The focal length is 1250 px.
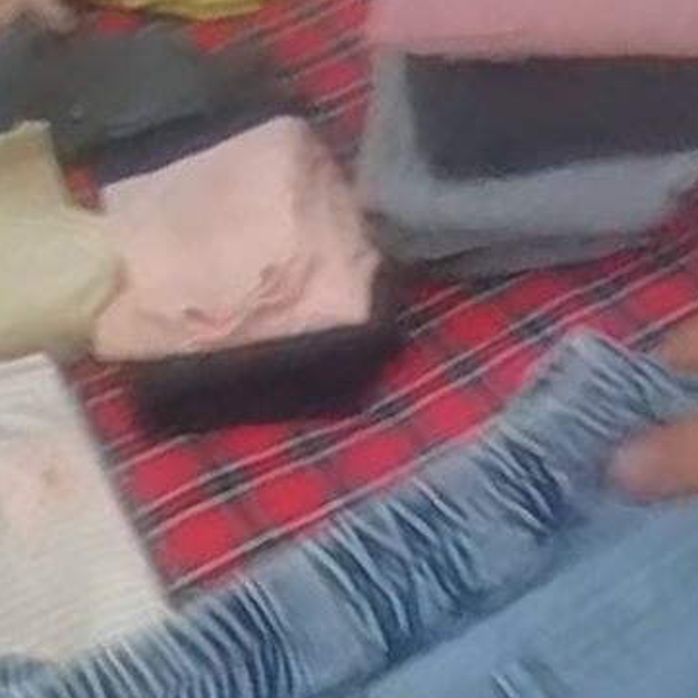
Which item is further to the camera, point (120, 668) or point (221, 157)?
point (221, 157)

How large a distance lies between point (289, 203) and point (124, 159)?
189 mm

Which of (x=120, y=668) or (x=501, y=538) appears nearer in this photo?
(x=120, y=668)

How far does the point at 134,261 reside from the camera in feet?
2.340

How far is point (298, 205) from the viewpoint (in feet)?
2.331

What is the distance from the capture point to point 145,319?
693mm

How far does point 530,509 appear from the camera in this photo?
329mm

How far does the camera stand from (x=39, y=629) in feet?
1.953

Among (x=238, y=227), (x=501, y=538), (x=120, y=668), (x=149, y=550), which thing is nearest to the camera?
(x=120, y=668)

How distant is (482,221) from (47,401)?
0.257 meters

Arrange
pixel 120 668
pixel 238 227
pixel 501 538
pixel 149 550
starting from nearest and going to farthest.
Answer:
1. pixel 120 668
2. pixel 501 538
3. pixel 149 550
4. pixel 238 227

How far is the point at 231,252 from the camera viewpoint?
0.695 meters

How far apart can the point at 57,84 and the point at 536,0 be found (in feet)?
1.148

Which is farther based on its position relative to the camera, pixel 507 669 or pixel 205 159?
pixel 205 159

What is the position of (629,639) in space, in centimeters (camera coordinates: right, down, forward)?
(7.2, 7.5, 31.5)

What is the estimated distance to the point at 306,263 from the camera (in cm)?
67.7

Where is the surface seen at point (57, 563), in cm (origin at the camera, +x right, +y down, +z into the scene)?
(-13.8, 10.2, 60.7)

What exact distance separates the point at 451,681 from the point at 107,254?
465mm

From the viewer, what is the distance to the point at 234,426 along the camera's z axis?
0.700 metres

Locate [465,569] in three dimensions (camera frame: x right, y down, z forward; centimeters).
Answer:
(3.1, 5.8, 32.6)

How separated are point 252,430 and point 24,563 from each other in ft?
0.486

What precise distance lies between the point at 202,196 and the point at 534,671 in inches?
18.47

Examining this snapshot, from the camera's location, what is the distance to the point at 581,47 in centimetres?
65.0
